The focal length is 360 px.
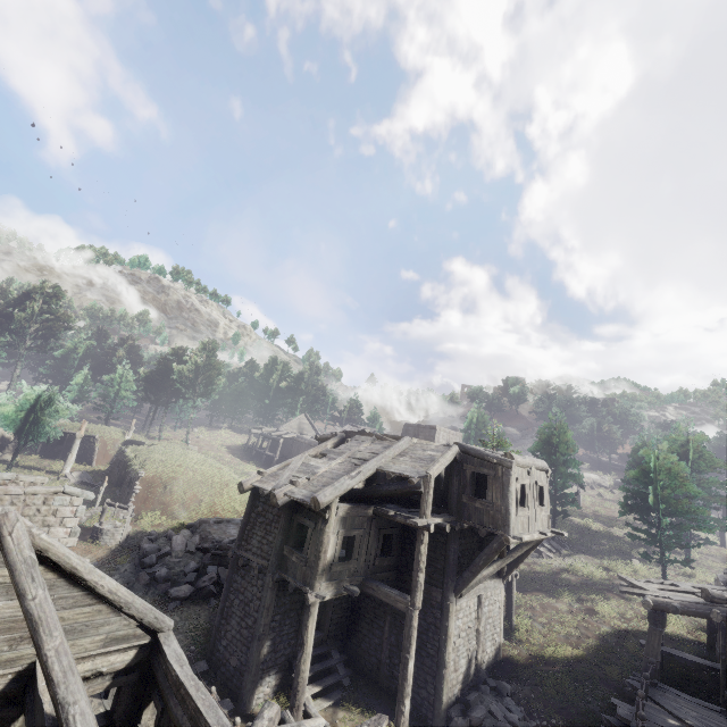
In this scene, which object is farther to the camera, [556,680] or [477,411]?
[477,411]

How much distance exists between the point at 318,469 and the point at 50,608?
9644mm

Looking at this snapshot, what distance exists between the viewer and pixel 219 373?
4797 centimetres

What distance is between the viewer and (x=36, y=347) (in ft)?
157

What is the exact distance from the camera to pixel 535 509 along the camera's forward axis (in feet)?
51.1

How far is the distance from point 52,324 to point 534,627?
61.5m

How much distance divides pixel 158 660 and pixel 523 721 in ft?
42.3

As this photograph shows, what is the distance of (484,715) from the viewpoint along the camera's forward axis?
13.0 m

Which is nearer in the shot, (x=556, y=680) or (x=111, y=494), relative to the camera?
(x=556, y=680)

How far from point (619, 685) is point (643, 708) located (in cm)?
596

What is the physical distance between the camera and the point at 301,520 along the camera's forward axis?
14047 mm

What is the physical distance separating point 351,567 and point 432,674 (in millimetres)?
4991

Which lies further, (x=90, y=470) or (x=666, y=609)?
(x=90, y=470)

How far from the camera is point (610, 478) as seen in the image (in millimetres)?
71688

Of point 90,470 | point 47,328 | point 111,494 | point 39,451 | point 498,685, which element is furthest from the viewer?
point 47,328

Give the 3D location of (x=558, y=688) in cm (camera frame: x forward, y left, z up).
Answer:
(1460, -783, -1307)

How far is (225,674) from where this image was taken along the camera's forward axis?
13891 mm

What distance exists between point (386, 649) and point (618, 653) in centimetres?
1112

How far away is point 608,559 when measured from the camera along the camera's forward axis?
29016mm

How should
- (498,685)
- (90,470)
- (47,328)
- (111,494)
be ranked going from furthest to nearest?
(47,328) → (90,470) → (111,494) → (498,685)

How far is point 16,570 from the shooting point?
24.2 feet

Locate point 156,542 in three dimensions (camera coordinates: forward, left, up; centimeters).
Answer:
(2166, 1235, -1066)

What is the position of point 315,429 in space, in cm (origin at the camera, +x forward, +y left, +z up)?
(5572, 740, -1019)
